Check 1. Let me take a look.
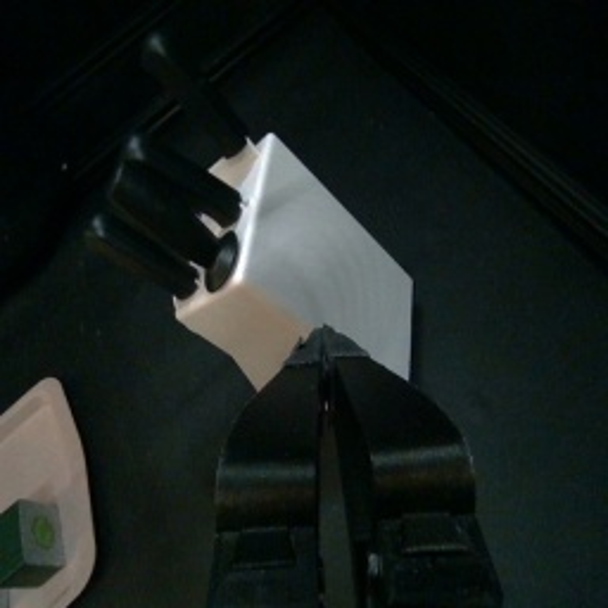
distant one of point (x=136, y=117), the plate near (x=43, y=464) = point (x=136, y=117)
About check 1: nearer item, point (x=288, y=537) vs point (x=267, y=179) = point (x=288, y=537)
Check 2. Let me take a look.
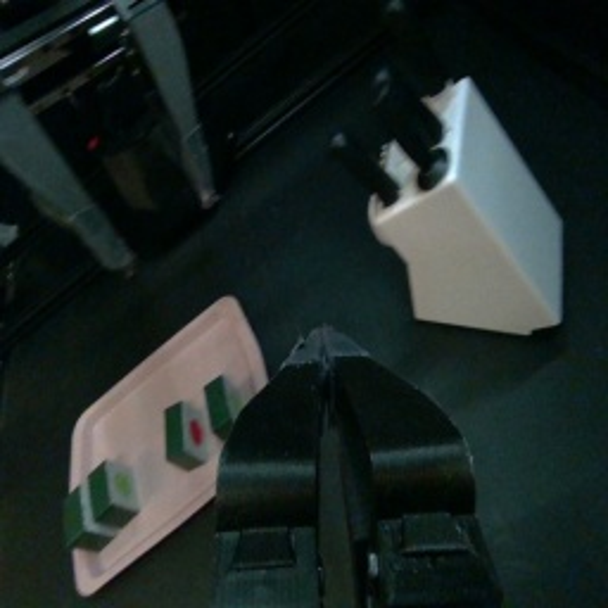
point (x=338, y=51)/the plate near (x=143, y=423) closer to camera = plate near (x=143, y=423)
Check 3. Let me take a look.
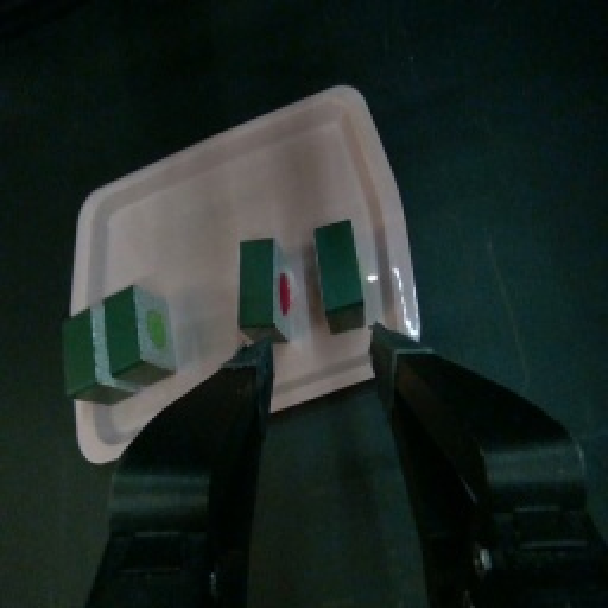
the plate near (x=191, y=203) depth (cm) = 27.7
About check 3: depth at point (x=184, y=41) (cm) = 33.1
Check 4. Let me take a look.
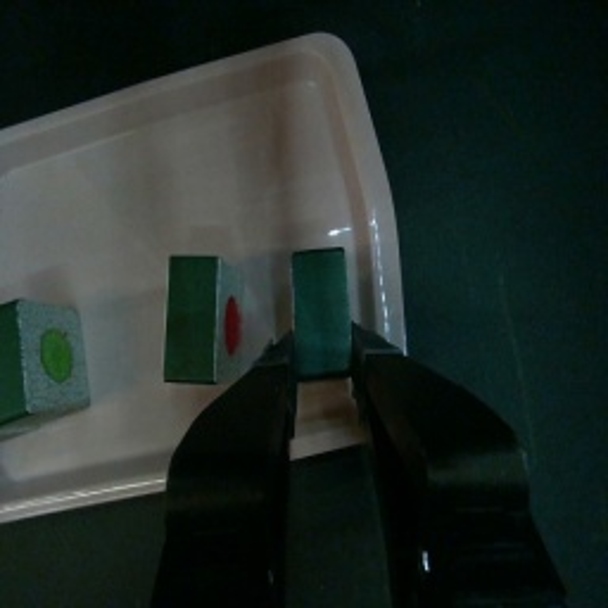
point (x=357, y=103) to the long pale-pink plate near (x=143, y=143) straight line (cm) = 11.8
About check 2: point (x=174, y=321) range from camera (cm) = 45.1
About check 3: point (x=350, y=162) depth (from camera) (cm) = 25.5
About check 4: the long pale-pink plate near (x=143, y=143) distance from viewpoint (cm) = 20.6
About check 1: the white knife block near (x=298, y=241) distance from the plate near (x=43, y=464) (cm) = 27.9
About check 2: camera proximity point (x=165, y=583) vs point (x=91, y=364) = point (x=165, y=583)
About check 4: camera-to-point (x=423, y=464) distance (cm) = 7.2
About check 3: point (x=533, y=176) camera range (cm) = 22.4
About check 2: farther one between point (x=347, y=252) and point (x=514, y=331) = point (x=347, y=252)
